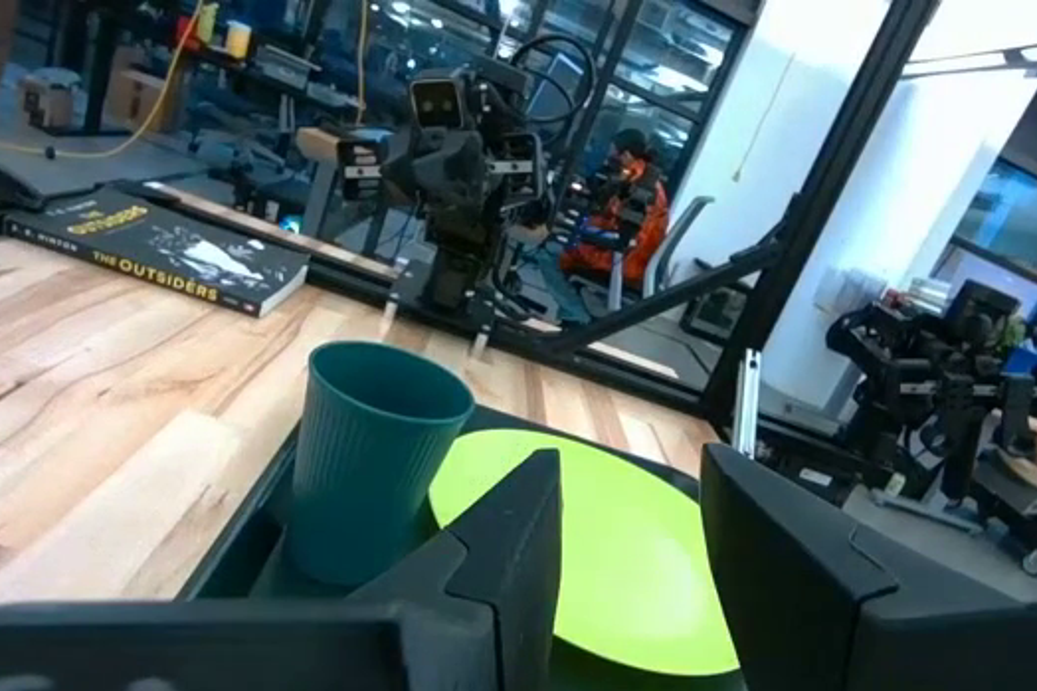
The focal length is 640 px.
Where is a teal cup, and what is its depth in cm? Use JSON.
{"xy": [398, 393], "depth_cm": 34.6}
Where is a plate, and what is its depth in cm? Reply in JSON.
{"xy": [640, 610], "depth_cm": 39.7}
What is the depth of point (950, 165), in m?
4.190
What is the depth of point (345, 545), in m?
0.306
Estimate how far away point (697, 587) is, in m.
0.445
